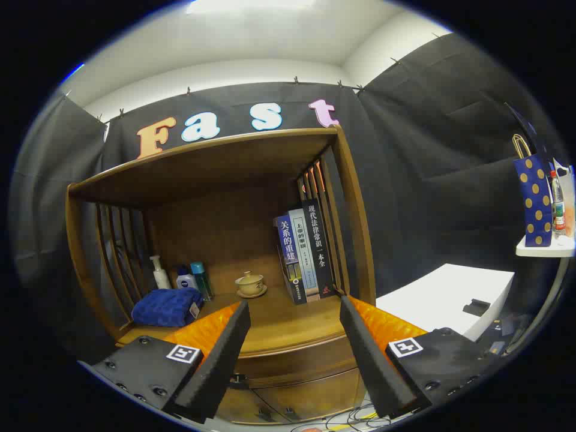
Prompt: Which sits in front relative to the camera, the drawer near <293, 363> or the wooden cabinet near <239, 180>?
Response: the drawer

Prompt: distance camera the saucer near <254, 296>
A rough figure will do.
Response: 538 mm

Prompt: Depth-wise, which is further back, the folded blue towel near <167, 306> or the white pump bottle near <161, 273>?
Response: the white pump bottle

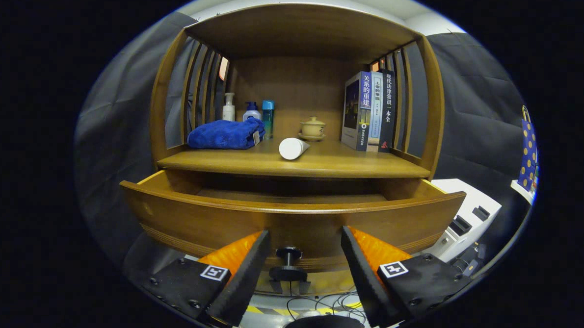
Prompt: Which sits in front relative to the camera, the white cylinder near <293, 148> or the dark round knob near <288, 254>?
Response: the dark round knob

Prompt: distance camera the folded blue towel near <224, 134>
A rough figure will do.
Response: 354 mm

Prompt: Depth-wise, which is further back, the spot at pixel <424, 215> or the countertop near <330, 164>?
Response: the countertop near <330, 164>

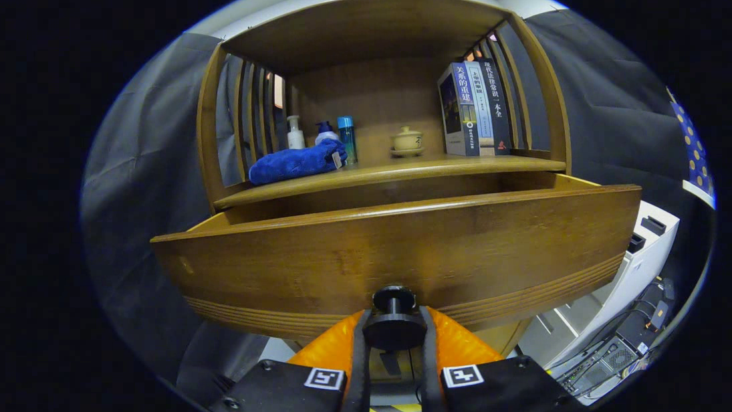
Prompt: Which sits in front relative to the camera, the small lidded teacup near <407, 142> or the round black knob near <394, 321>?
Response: the round black knob

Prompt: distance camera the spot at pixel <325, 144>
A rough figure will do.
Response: 488 mm

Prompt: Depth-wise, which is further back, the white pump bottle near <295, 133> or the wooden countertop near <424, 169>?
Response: the white pump bottle

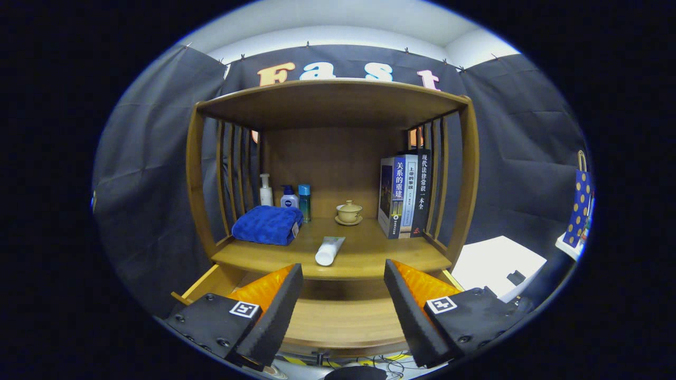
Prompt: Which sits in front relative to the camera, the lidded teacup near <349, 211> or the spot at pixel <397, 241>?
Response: the spot at pixel <397, 241>

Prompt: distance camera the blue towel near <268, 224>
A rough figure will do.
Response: 494 mm

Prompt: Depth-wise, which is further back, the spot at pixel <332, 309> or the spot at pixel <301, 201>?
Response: the spot at pixel <301, 201>

